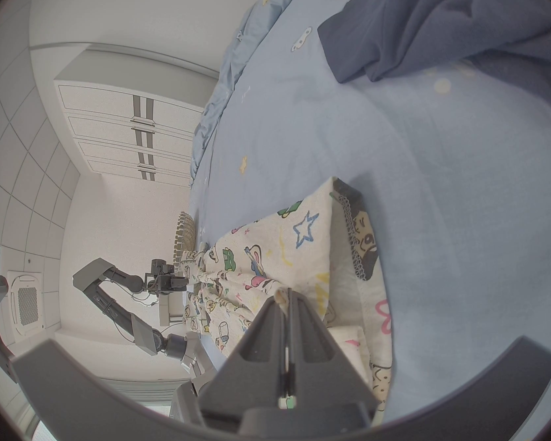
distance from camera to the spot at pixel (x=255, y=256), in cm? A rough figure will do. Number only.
17
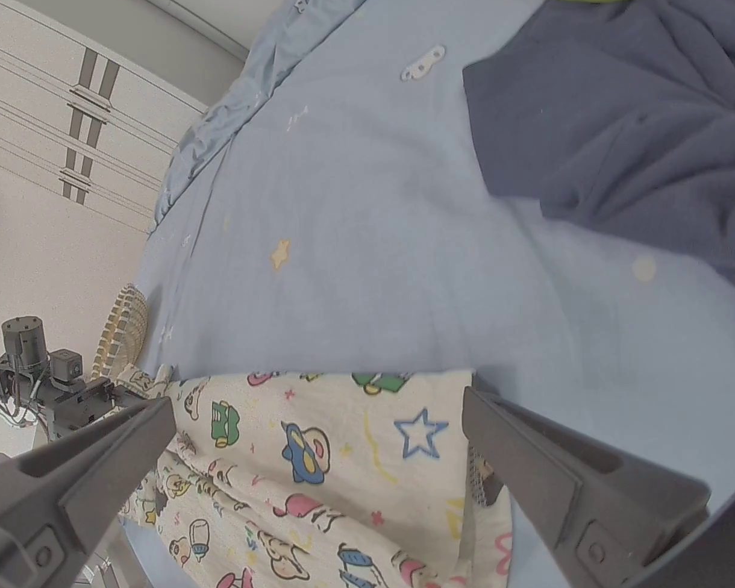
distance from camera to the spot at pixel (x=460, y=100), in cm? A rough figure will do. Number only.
21
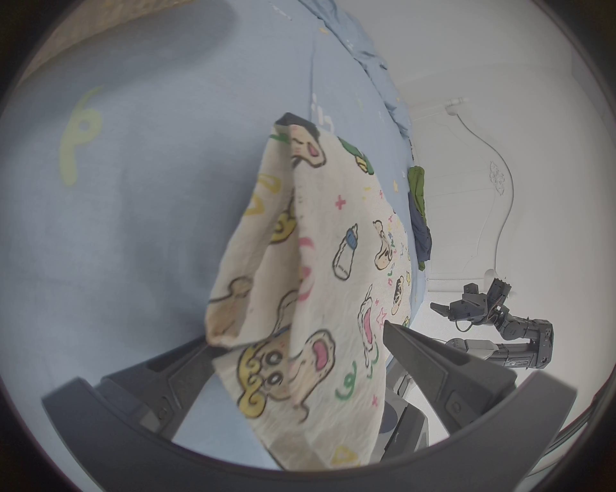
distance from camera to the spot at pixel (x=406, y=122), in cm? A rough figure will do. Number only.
67
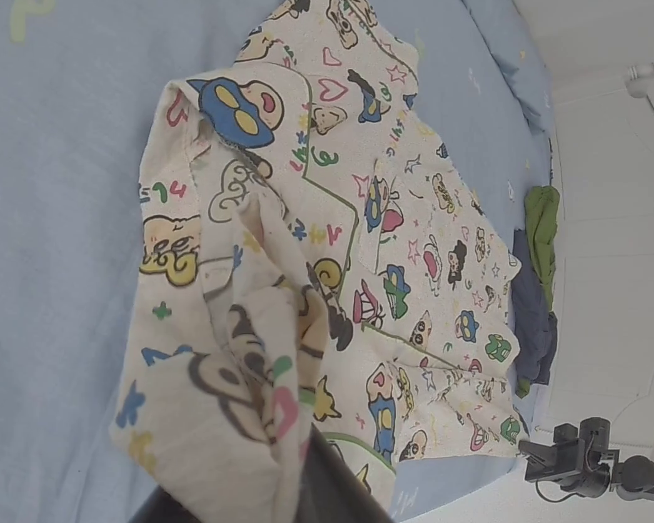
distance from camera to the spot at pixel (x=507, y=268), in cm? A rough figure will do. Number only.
53
